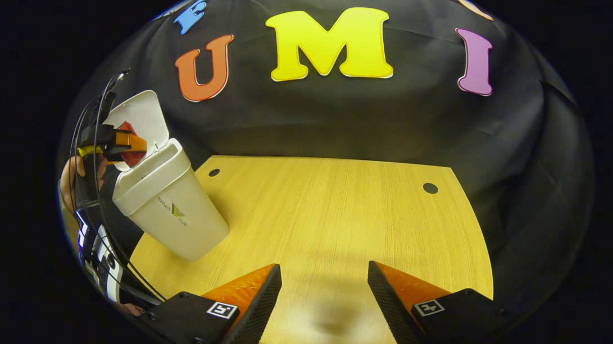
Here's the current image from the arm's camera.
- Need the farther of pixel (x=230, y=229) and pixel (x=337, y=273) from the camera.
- pixel (x=230, y=229)
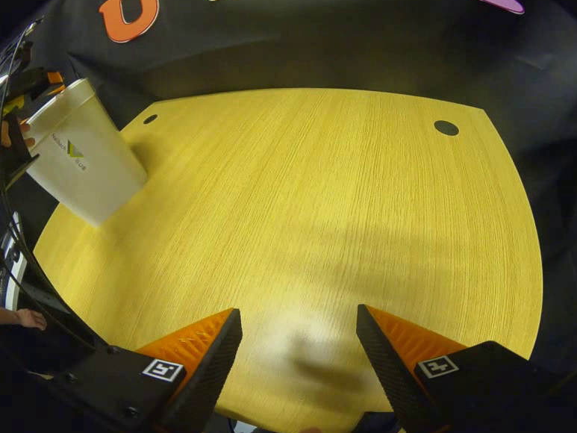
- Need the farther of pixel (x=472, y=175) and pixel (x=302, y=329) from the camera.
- pixel (x=472, y=175)
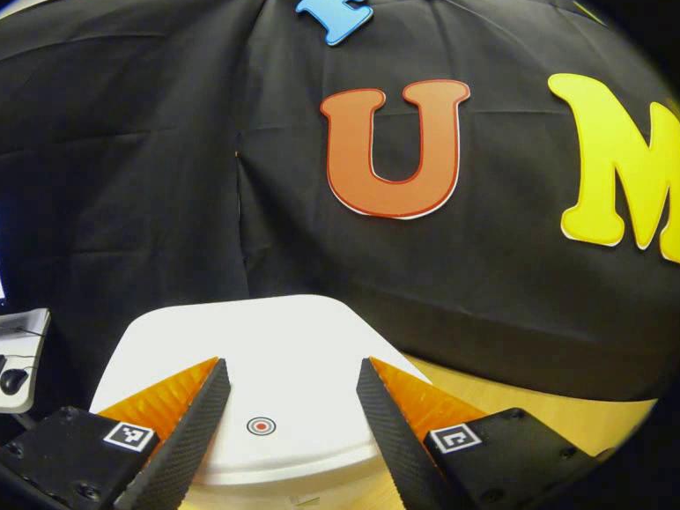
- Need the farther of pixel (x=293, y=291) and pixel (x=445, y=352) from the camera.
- pixel (x=293, y=291)
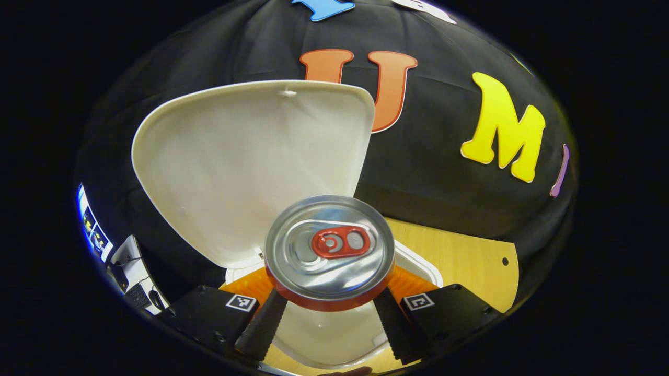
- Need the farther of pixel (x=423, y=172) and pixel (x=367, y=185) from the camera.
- pixel (x=367, y=185)
